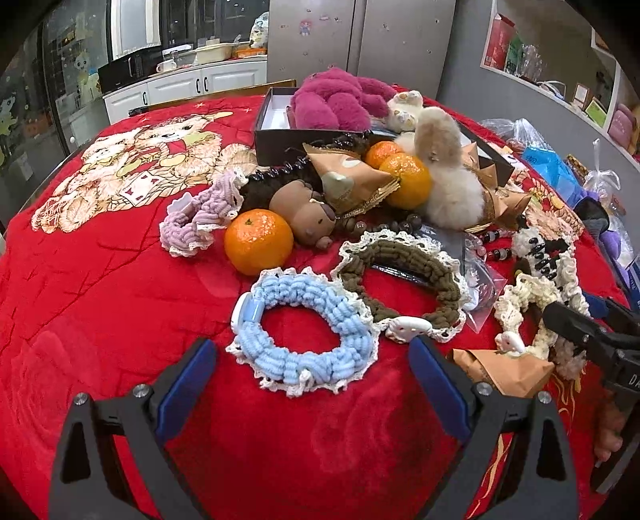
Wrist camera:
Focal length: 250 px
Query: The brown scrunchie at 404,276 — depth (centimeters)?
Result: Somewhere near 14.0 cm.
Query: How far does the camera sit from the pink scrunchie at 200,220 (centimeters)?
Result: Roughly 12.5 cm.
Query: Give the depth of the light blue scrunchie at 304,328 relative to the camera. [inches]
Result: I'd estimate 4.8 in.
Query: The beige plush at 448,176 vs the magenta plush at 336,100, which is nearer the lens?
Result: The beige plush is closer to the camera.
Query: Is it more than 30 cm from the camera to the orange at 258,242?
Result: No
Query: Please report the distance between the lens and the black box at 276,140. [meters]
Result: It's 0.194 m away.
